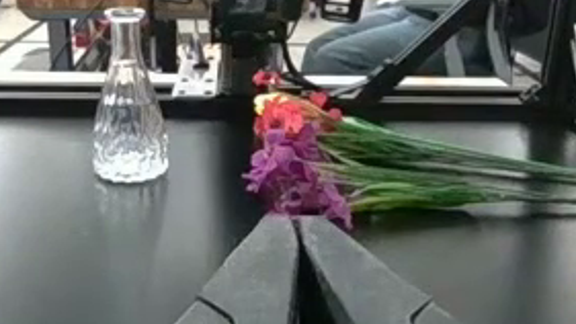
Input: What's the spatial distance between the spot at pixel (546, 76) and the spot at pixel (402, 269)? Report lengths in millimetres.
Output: Looks like 420 millimetres.
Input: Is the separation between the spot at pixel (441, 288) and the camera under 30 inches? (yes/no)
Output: Yes.
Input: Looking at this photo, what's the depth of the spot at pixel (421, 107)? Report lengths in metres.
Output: The spot at pixel (421, 107) sits about 0.79 metres away.
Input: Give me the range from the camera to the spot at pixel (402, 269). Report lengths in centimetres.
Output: Its depth is about 47 centimetres.
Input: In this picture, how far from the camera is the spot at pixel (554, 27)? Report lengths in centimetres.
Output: That's 77 centimetres.
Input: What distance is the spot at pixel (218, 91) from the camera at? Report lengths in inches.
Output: It's 31 inches away.
